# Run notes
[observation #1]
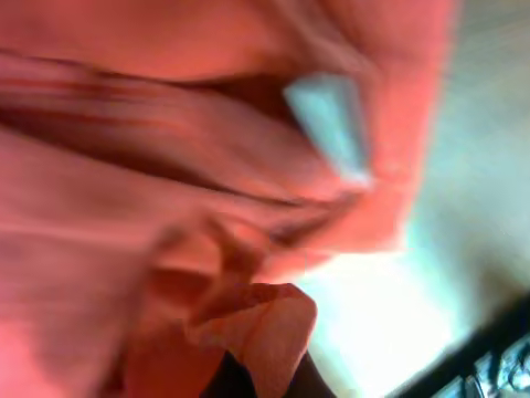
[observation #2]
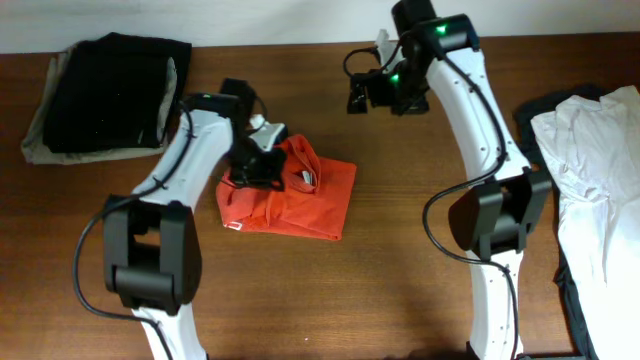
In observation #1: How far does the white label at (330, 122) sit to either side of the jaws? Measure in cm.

right by 2.8 centimetres

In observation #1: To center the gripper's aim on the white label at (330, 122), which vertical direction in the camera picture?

up

